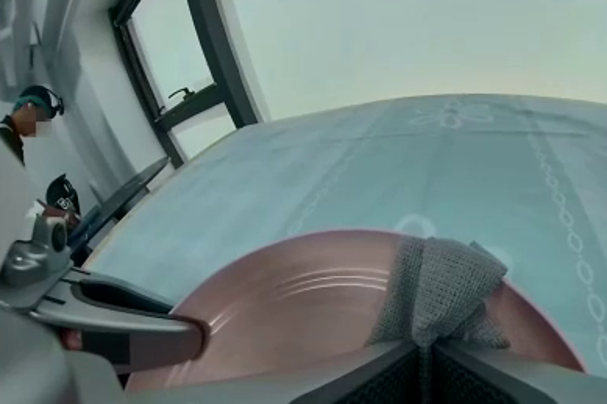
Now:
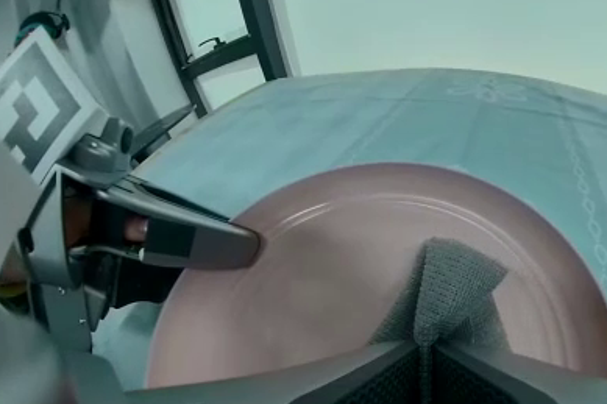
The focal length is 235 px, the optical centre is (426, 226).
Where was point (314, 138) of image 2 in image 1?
[268, 195]
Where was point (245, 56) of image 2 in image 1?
[214, 105]
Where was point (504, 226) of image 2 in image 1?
hidden
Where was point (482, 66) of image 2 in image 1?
[448, 88]
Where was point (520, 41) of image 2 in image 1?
[482, 58]
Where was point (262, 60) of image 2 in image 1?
[230, 107]
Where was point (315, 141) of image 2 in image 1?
[269, 198]
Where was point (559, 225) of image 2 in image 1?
[541, 275]
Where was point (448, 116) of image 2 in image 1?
[408, 152]
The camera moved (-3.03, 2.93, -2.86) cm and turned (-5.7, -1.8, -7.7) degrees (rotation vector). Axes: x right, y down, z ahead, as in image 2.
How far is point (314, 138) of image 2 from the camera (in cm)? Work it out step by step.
In image 1: (268, 195)
Lens distortion: too large to triangulate
Estimated depth ≈ 29.5 cm
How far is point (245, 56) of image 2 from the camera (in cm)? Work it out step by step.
In image 1: (214, 105)
Lens distortion: too large to triangulate
Estimated depth ≈ 89.4 cm
